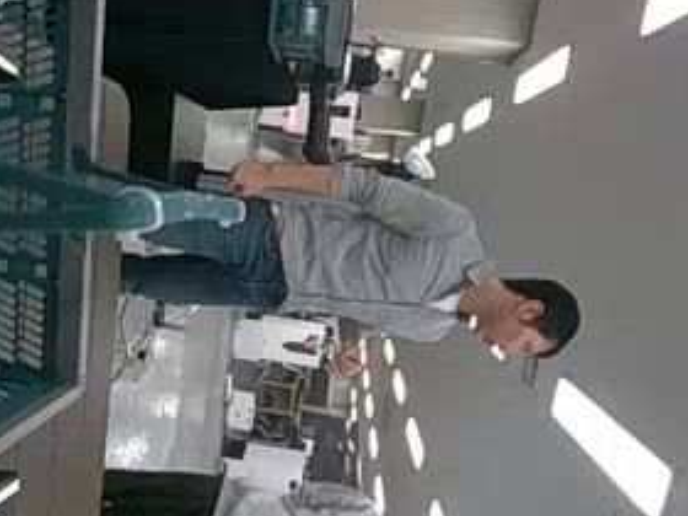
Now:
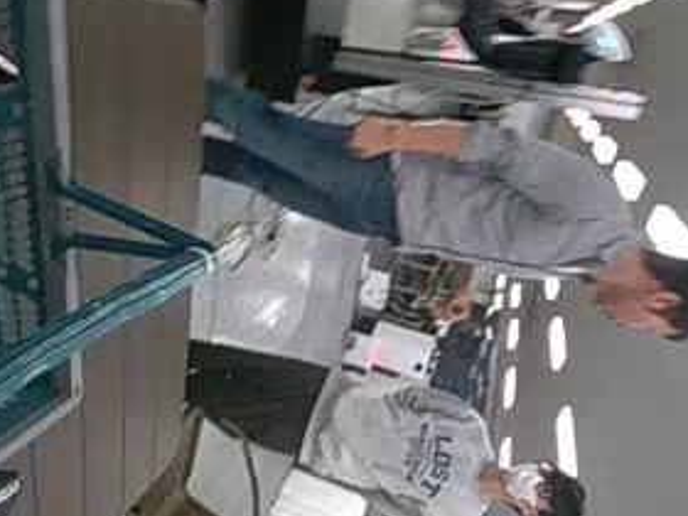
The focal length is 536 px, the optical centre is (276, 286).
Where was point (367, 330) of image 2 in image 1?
[237, 455]
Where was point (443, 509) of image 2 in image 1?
out of view
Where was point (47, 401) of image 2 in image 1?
[55, 389]
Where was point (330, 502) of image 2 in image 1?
out of view
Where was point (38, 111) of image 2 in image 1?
[73, 102]
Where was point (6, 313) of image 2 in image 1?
[1, 309]
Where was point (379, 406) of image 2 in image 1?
[278, 509]
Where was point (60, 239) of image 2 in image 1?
[82, 217]
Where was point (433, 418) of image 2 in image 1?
[331, 513]
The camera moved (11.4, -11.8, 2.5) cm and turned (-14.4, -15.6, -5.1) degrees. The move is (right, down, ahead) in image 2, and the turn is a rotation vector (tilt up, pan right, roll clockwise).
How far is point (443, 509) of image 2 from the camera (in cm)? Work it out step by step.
Match in image 1: out of view, so can't triangulate
Estimated depth ≈ 187.9 cm
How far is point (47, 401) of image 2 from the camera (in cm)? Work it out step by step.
Match in image 1: (55, 389)
Lens distortion: small
With the camera's turn undone = (55, 389) rotated by (14.4, 15.6, 5.1) degrees = (212, 238)
Shift in x = 212 − 47 = 165 px
Pixels from centre = 212 − 276 = -64 px
Depth = (focal length × move right − pixels from centre × move ahead) ÷ shift = (536 × 11.4 − (-64) × 2.5) ÷ 165 = (6110.4 − (-160)) ÷ 165 = 6270.4 ÷ 165 = 38.0 cm
